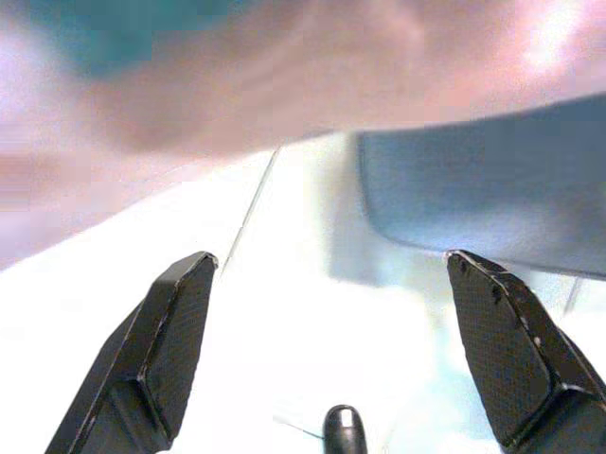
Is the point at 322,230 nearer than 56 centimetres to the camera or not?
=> No.
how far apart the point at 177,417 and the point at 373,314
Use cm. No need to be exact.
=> 65 centimetres.
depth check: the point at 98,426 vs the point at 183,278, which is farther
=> The point at 183,278.
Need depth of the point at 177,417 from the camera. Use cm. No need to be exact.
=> 8 centimetres.
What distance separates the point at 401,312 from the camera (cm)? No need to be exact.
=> 70 centimetres.
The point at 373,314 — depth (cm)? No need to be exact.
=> 70 centimetres.
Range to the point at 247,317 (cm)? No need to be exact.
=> 71 centimetres.
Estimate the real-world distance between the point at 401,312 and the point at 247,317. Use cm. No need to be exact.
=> 28 centimetres.
